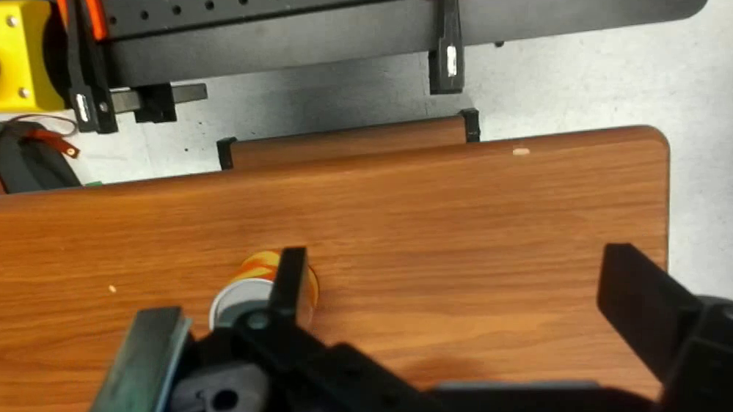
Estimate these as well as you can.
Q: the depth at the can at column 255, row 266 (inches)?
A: 14.5
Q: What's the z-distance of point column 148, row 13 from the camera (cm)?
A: 40.0
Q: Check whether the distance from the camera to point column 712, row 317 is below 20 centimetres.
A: yes
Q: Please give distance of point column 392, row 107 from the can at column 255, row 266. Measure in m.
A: 0.837
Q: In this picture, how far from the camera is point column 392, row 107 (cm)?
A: 115.6
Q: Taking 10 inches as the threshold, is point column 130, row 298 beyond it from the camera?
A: yes
